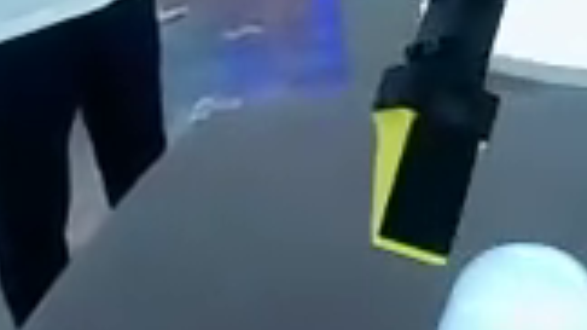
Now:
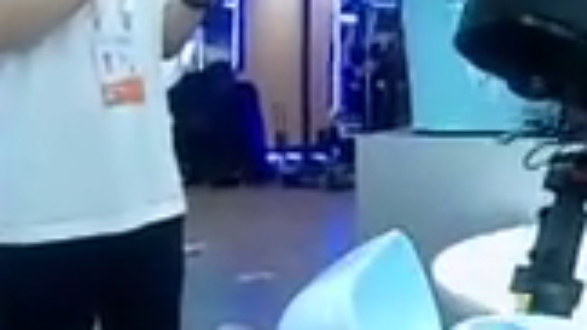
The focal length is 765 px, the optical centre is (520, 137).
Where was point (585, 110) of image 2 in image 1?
moved
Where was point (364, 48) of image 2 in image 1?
out of view
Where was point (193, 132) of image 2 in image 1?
out of view
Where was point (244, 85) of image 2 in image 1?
out of view
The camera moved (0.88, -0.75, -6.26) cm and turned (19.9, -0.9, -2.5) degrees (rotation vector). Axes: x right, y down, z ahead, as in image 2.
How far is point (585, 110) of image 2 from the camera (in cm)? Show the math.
Match in image 1: it moved, so can't triangulate
Depth ≈ 29.7 cm
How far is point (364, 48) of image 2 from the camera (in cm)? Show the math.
Match in image 1: out of view, so can't triangulate
Depth ≈ 549.4 cm
